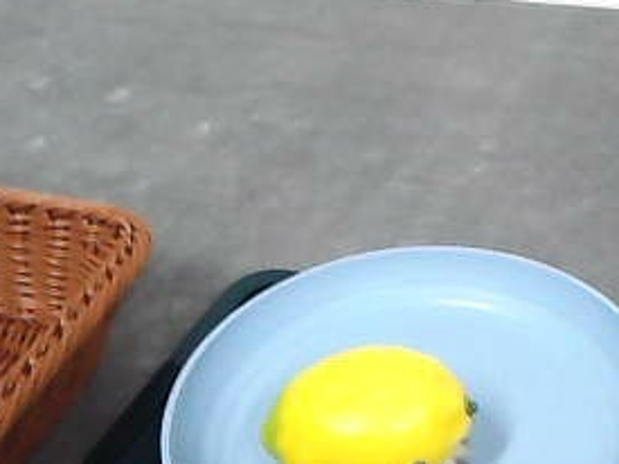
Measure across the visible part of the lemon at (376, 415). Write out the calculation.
True size ≈ 7.1 cm
Edge pixels: (282, 463), (455, 376)
Size in pixels = √((455 - 282)² + (463 - 376)²) = 194 px
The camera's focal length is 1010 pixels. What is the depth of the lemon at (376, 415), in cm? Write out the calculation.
Distance = focal length · true size / size in pixels = 1010 · 7.1 / 194 = 37.0 cm
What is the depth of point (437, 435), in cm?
36.8
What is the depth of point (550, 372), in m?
0.436
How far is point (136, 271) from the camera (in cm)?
43.4
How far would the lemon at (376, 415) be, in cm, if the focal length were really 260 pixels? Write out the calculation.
Distance = focal length · true size / size in pixels = 260 · 7.1 / 194 = 9.5 cm
